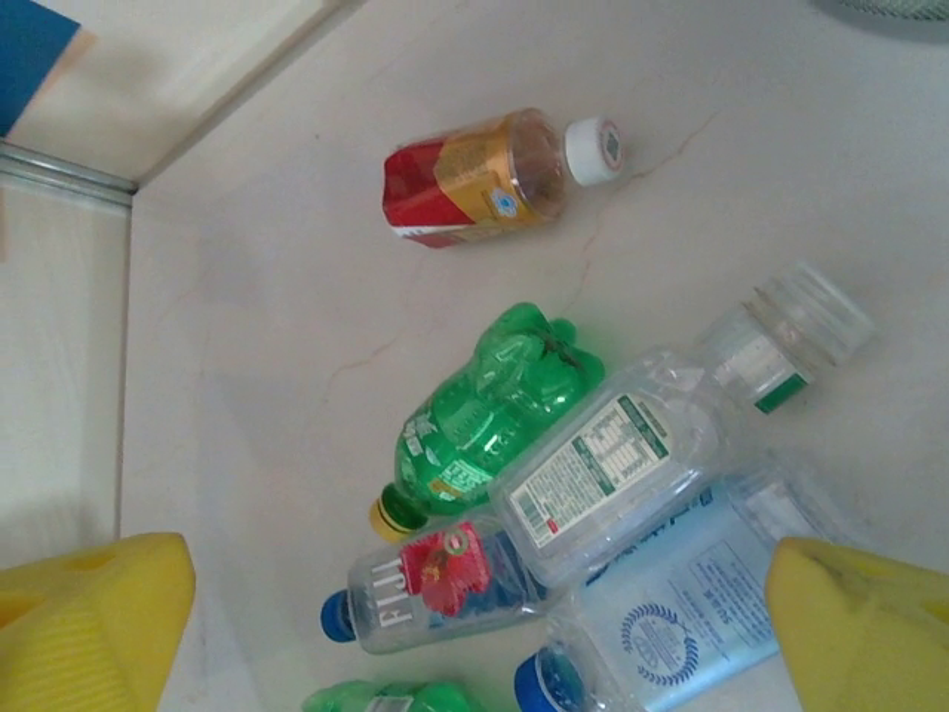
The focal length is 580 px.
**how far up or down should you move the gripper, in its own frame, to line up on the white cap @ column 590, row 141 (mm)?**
Up: 40 millimetres.

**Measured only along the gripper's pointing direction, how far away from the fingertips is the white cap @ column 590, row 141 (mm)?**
213 millimetres.

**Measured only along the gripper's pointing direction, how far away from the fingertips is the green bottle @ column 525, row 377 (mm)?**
163 millimetres.

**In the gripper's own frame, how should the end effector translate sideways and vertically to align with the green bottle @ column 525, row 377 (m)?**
Right: 0.021 metres; down: 0.055 metres.

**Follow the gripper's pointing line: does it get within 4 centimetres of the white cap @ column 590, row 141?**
No.

